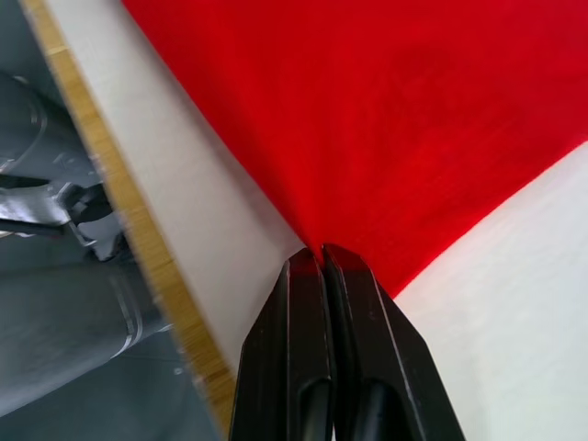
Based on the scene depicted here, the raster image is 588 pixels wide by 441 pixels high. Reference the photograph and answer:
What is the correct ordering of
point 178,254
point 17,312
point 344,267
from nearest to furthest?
point 344,267, point 178,254, point 17,312

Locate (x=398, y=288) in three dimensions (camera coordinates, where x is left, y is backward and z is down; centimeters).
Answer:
(-2.9, -9.9, 2.0)

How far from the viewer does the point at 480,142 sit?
0.111 m

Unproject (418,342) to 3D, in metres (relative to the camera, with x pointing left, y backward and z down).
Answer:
(-0.022, -0.063, 0.022)

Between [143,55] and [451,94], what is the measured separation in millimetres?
109

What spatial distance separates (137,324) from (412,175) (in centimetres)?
27.9

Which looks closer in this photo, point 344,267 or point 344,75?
point 344,267

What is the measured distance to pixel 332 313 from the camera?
0.230ft

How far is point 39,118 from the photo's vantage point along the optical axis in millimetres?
339

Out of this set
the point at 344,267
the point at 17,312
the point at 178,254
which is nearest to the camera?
the point at 344,267

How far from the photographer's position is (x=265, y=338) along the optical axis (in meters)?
0.063

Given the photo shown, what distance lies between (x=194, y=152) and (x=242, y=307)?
0.051 metres

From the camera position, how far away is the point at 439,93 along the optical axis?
0.115m

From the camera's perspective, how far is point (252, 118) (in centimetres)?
10.8

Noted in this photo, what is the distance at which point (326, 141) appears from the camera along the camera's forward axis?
0.105 m

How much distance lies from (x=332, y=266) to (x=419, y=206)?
1.58 inches

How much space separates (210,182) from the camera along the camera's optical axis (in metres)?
0.111

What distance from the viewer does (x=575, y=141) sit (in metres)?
0.112

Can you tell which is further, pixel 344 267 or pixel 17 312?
pixel 17 312

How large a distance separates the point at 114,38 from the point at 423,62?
4.45 inches

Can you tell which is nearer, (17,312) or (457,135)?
(457,135)

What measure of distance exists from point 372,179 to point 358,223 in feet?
0.046

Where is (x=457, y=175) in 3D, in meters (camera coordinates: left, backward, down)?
(-0.049, -0.107, -0.013)
